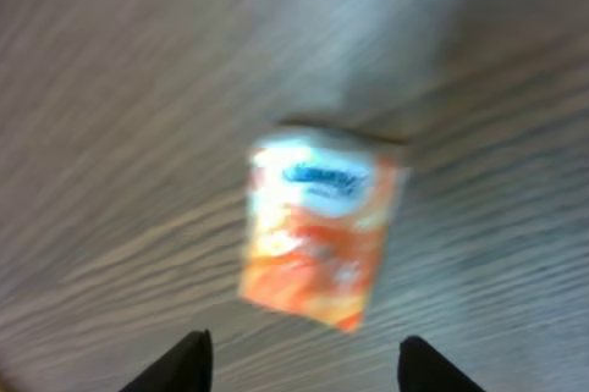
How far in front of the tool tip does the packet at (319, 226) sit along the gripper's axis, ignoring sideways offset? 0.055 metres in the pointing direction.
